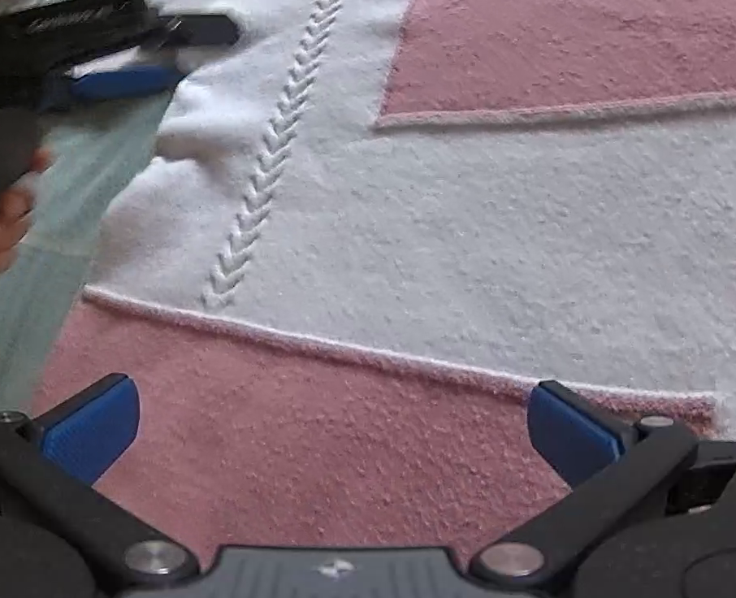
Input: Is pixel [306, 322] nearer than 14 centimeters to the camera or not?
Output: No.
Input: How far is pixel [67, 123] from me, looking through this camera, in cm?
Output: 42.1
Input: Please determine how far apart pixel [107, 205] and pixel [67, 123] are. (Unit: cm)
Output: 13.9
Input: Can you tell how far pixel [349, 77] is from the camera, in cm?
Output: 27.2
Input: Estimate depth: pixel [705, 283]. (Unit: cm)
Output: 16.3
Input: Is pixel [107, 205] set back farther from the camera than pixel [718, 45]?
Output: Yes.
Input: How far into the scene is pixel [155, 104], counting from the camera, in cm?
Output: 36.3
